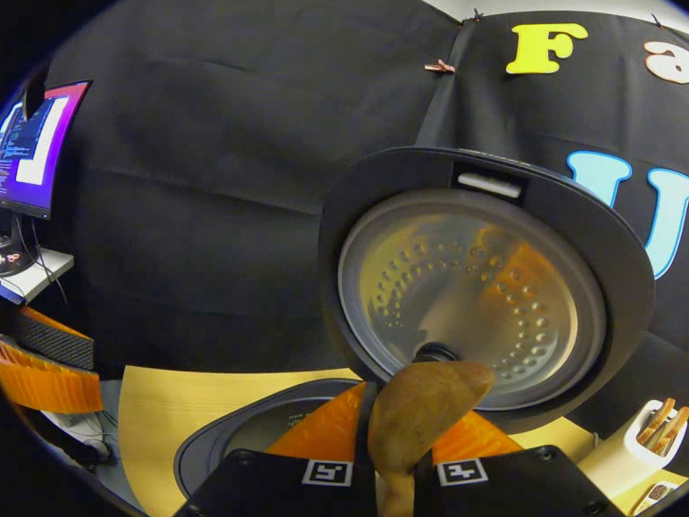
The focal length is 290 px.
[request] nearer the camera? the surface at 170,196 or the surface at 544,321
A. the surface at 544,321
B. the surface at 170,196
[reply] A
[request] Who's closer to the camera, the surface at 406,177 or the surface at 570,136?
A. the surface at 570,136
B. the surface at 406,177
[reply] B
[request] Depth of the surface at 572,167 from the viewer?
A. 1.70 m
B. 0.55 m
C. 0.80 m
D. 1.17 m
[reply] B
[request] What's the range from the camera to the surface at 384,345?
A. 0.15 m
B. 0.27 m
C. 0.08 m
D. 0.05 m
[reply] B
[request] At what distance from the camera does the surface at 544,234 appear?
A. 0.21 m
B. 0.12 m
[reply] B
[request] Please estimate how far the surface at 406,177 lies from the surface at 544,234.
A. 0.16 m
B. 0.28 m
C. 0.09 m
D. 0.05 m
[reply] C
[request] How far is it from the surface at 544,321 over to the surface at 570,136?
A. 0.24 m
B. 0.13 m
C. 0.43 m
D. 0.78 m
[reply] D
